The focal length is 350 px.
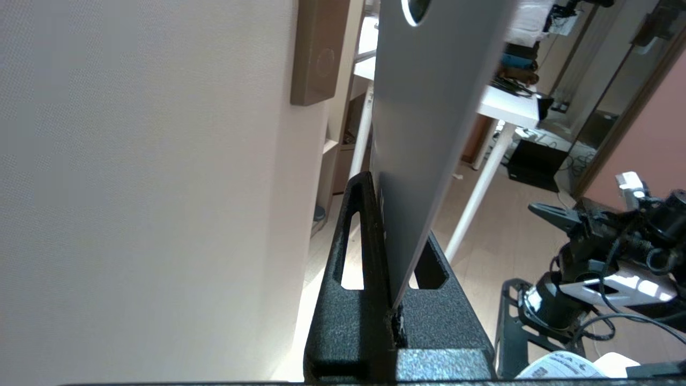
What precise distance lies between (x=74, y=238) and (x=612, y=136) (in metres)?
2.374

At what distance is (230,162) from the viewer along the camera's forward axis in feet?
1.282

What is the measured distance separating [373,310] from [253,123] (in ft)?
1.143

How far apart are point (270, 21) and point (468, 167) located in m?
2.153

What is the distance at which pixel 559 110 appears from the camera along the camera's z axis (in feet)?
10.996

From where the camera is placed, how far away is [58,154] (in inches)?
9.47

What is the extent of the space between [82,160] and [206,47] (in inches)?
5.22

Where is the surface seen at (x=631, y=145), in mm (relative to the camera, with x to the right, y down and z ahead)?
(1494, -285, 1844)

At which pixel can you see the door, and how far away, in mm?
(149, 177), 312 mm

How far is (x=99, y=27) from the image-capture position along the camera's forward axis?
22.7 cm

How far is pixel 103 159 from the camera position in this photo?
10.57 inches

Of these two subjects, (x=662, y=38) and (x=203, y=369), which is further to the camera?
(x=662, y=38)

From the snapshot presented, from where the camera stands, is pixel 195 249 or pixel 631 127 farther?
pixel 631 127

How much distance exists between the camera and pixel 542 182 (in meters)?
2.282

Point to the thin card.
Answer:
(429, 107)

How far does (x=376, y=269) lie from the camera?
8.8cm

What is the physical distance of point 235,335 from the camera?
1.940ft

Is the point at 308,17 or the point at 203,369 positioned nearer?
the point at 308,17

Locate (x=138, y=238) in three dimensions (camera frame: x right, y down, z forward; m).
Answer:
(-0.201, 0.038, 0.332)
